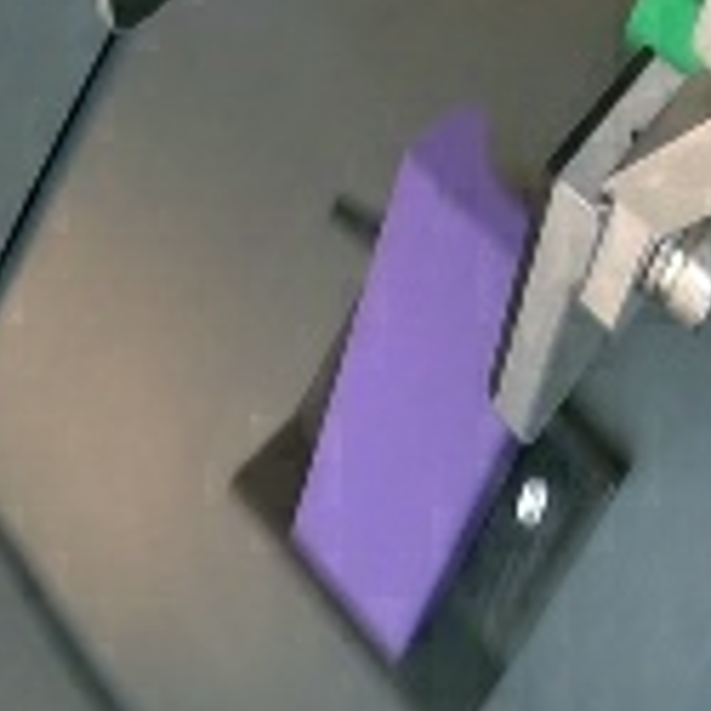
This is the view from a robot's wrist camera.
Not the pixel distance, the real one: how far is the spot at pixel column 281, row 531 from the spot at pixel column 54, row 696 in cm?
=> 14.8 cm
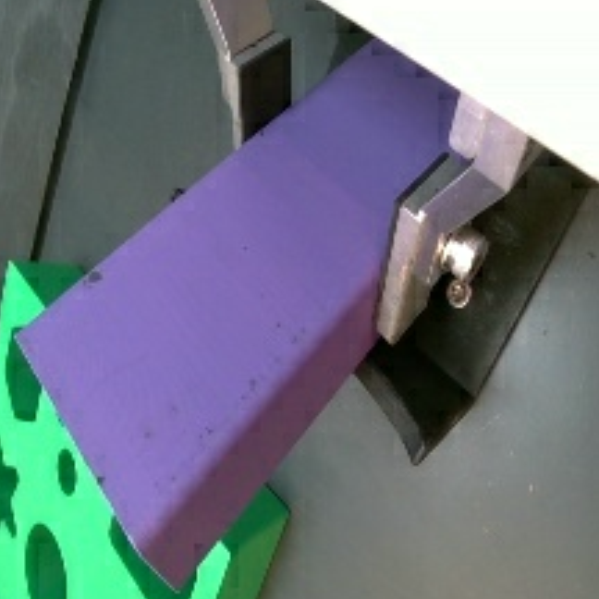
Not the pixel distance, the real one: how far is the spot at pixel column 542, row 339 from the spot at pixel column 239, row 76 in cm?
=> 13.6 cm
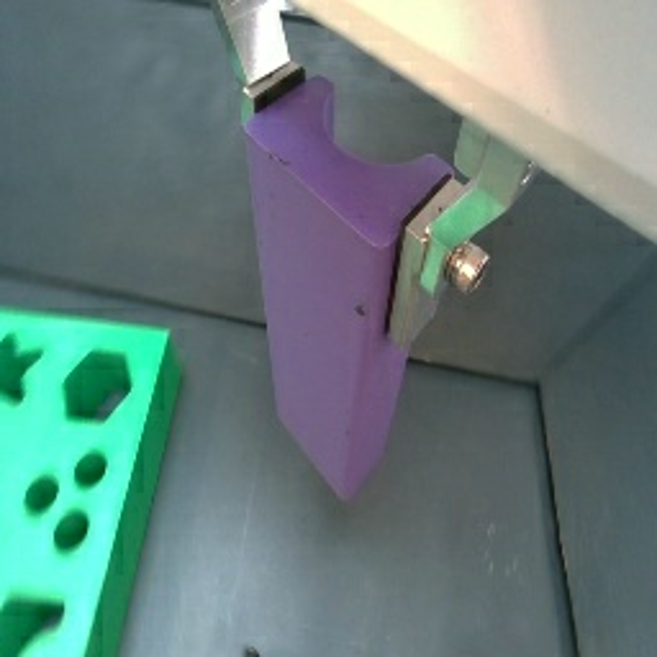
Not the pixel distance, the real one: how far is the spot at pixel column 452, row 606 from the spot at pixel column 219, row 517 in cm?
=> 18.6 cm
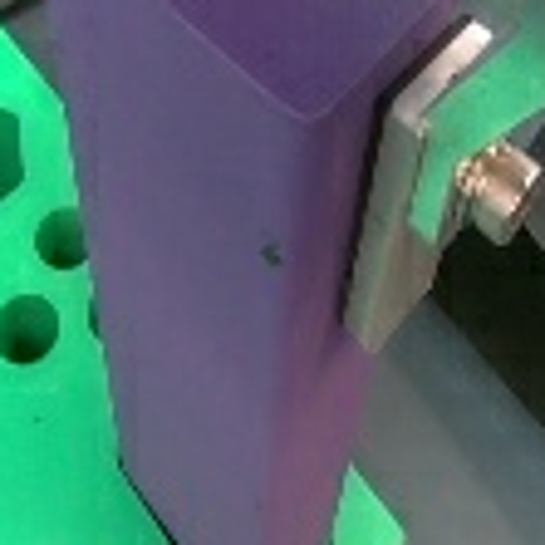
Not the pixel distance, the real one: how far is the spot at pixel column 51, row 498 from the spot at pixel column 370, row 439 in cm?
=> 13.2 cm
